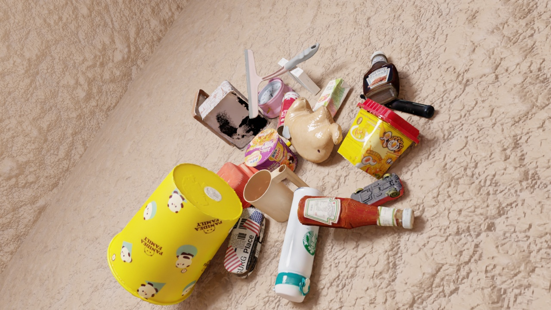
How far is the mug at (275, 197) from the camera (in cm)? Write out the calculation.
Edge pixels: (244, 186), (289, 214)
Real size parallel to the image plane: about 12.0 cm
Apparent size = sqrt((289 - 244)^2 + (214 - 186)^2) = 53 px
Focal length: about 390 px
Depth = focal length * real size / apparent size = 390 * 12.0 / 53 = 88.3 cm
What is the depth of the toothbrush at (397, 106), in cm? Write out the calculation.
Edge pixels: (360, 98), (434, 113)
Real size parallel to the image plane: about 16.5 cm
Apparent size = sqrt((434 - 360)^2 + (113 - 98)^2) = 76 px
Depth = focal length * real size / apparent size = 390 * 16.5 / 76 = 84.7 cm
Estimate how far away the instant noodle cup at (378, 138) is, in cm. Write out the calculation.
Edge pixels: (357, 103), (415, 144)
Real size parallel to the image plane: about 14.2 cm
Apparent size = sqrt((415 - 357)^2 + (144 - 103)^2) = 71 px
Depth = focal length * real size / apparent size = 390 * 14.2 / 71 = 78.0 cm
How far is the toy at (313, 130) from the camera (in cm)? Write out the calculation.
Edge pixels: (292, 103), (330, 154)
Real size parallel to the image plane: about 14.7 cm
Apparent size = sqrt((330 - 292)^2 + (154 - 103)^2) = 64 px
Depth = focal length * real size / apparent size = 390 * 14.7 / 64 = 89.6 cm
